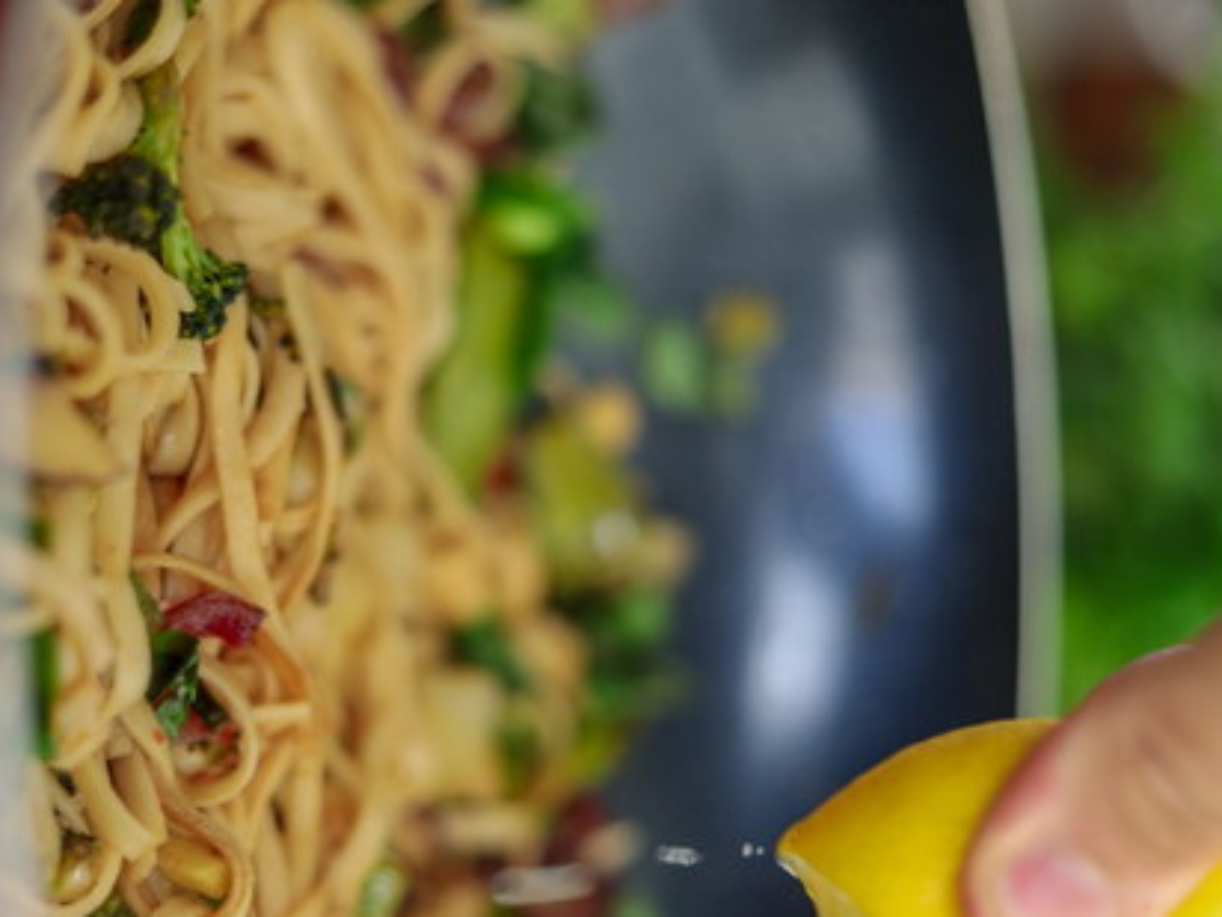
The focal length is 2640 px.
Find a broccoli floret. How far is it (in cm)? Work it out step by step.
Location: (155, 206)
Endpoints: (140, 81), (209, 336)
Span in pixels = sqrt((209 - 140)^2 + (336 - 81)^2) = 264 px
Real span: about 2.9 cm
Depth = focal length * real span / span in pixels = 2640 * 2.9 / 264 = 29.0 cm
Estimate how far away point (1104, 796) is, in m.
0.288
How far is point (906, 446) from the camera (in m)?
0.436
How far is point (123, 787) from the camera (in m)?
0.290
